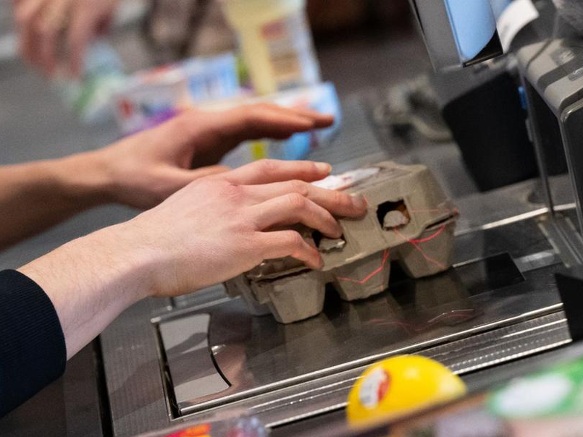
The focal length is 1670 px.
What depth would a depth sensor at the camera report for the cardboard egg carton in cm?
Roughly 103.0 centimetres from the viewpoint.
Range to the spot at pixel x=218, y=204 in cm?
Maybe 101.0 centimetres.
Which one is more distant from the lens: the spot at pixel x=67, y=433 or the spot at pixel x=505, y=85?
That's the spot at pixel x=505, y=85.
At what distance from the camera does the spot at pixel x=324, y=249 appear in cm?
Close to 102.8 centimetres.
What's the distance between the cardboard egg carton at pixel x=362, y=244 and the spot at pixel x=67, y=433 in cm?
I get 21.2 centimetres.
